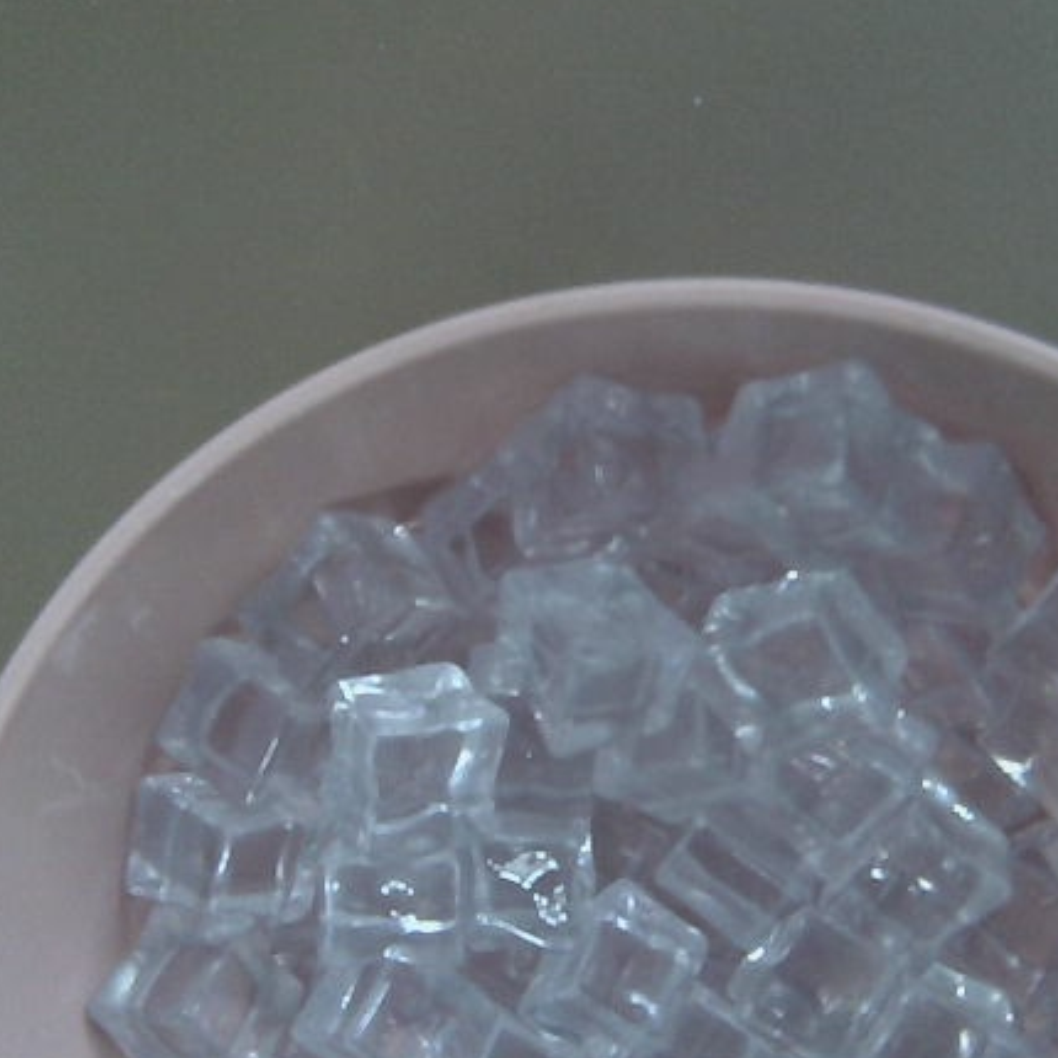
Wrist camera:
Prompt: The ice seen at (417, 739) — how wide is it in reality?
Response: ~26 mm

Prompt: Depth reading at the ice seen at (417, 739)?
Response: ~184 mm

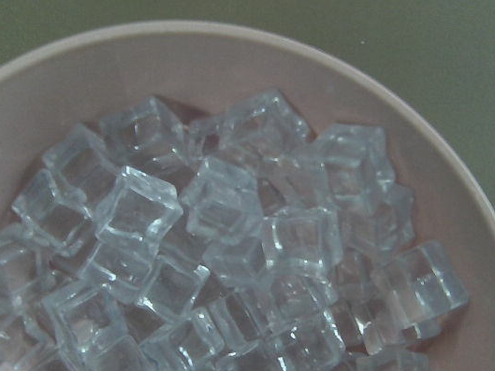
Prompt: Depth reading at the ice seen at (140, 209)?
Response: ~169 mm

